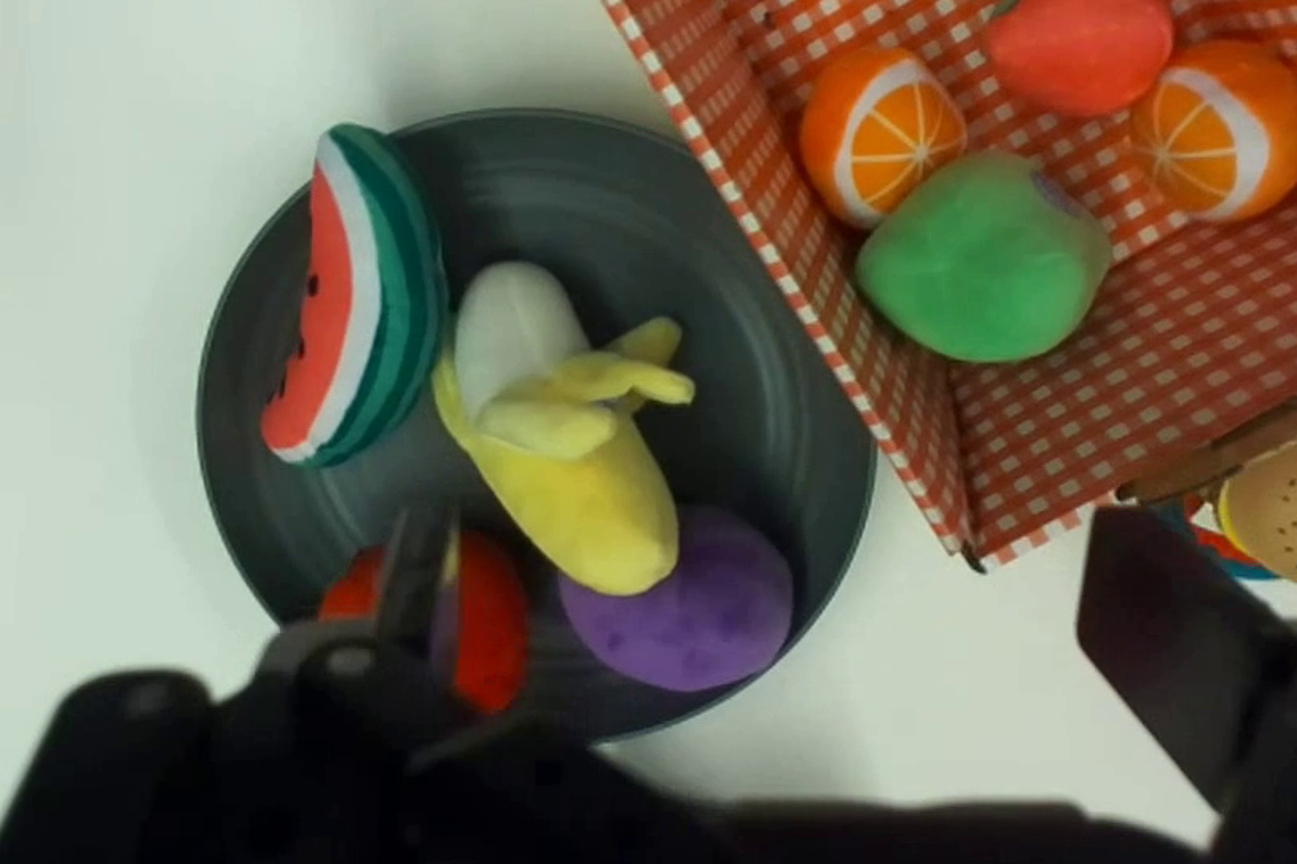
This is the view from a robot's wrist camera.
Input: If the column index for the green plush at (982, 263) were accidentally copied from the banana plush toy, would it be too large or too small, with columns numbered left to right?
Output: too small
Input: If a tape measure were stretched from the banana plush toy to the green plush at (982, 263), which way would it unroll in the image, left or right?
Output: right
Input: In a left-right flipped copy of this picture, which side would the watermelon plush at (384, 298) be on relative to the purple plush at (694, 616), right or left?
Output: right
Input: If the photo were rotated 180 degrees, would the purple plush at (694, 616) be to the right or left of the watermelon plush at (384, 298)?
Output: left
